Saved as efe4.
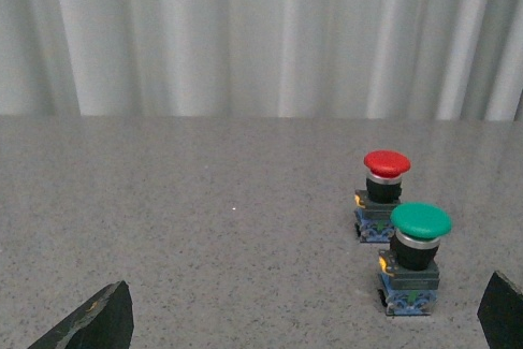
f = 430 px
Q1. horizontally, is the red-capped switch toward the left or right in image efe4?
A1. Right

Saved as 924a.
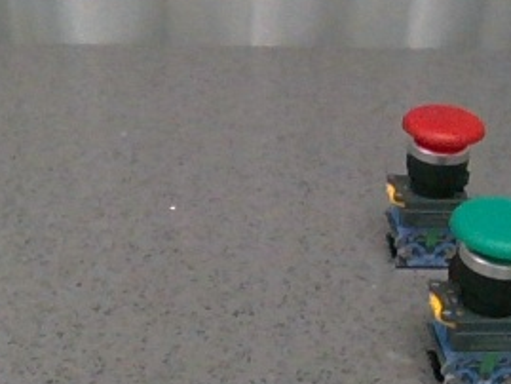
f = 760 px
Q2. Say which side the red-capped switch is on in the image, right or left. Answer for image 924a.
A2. Right

